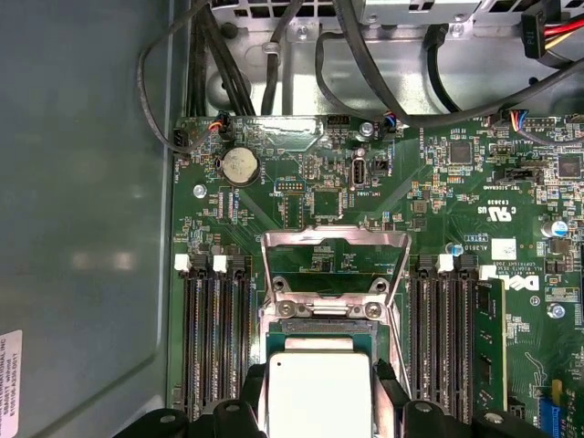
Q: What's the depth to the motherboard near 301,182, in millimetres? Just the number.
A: 205
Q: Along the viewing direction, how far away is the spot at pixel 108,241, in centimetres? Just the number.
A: 15
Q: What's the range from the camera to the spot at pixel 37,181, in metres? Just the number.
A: 0.11
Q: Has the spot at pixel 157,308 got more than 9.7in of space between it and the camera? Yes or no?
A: No
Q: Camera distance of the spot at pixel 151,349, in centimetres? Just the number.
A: 19
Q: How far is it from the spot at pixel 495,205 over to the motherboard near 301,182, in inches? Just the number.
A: 4
